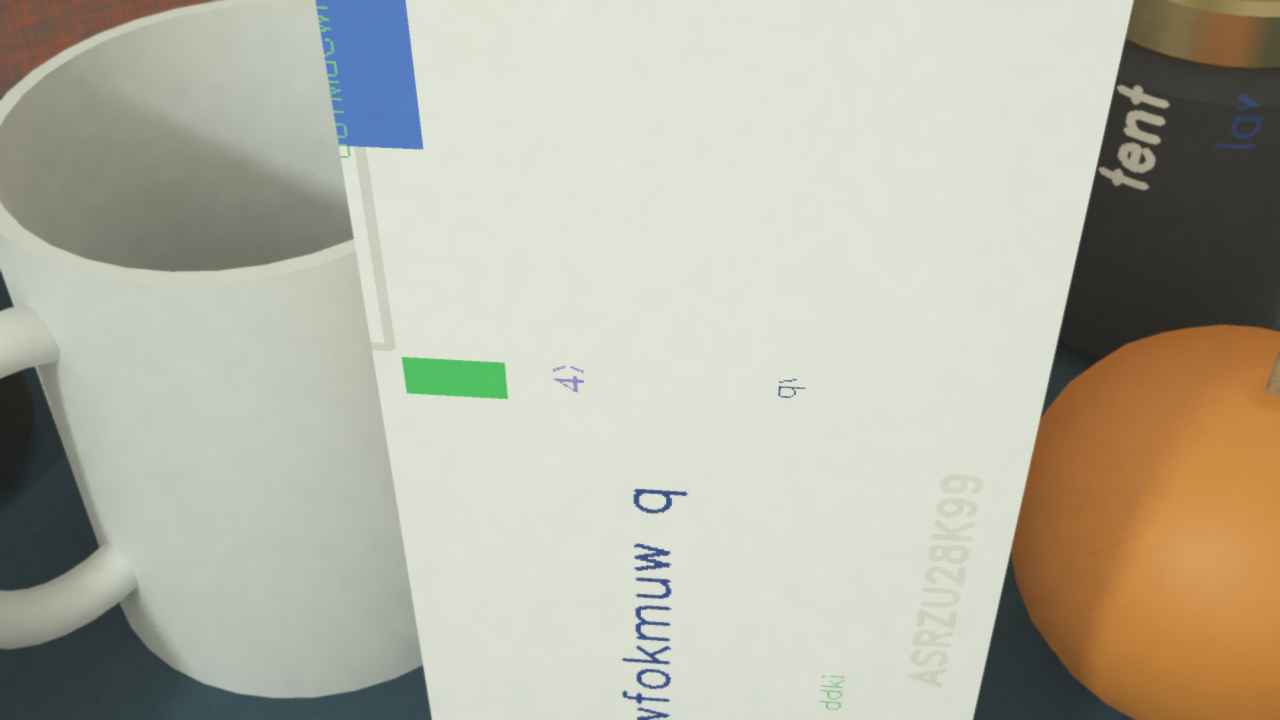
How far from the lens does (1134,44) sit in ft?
1.03

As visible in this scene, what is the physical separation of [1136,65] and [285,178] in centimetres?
17.2

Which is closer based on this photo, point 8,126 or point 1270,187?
point 8,126

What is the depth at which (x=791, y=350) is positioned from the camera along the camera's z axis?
0.17 metres

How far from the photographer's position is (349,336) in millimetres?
243

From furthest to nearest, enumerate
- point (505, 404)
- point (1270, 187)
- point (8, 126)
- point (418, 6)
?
point (1270, 187) > point (8, 126) > point (505, 404) > point (418, 6)

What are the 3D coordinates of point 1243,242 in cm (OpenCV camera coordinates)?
(12.7, -2.5, 33.0)

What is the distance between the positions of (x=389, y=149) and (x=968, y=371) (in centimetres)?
6.6

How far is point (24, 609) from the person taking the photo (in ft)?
0.89

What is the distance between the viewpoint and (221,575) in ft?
0.90

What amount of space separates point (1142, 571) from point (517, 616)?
10.6cm

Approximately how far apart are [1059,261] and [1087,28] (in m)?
0.03

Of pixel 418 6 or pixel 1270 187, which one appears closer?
pixel 418 6

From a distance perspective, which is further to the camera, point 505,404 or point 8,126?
point 8,126

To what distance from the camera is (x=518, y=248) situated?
0.17m

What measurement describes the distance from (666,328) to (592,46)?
3.5cm

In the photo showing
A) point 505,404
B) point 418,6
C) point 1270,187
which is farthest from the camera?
point 1270,187

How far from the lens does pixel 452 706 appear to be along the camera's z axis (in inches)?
8.71

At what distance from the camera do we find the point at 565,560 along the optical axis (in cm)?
19.8

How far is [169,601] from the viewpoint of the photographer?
11.17 inches

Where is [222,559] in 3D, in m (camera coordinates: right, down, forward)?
(-0.072, 0.034, 0.270)

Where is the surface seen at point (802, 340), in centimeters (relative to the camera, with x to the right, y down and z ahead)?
(1.8, -0.2, 17.0)

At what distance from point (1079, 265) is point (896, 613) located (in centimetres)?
16.9
